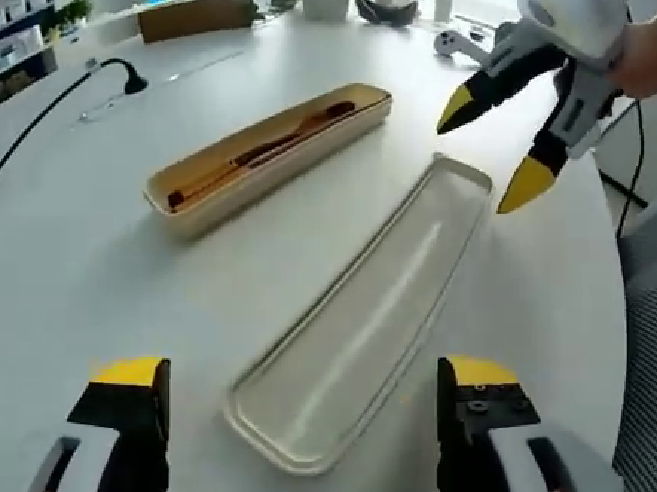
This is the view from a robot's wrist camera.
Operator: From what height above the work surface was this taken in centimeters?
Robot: 14.2
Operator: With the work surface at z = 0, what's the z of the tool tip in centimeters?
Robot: 1.8
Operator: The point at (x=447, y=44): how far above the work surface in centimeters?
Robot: 2.4
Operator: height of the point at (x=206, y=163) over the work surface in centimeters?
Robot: 1.6
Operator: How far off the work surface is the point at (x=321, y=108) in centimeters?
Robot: 1.5
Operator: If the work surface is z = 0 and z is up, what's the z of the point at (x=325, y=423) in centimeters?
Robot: 0.0
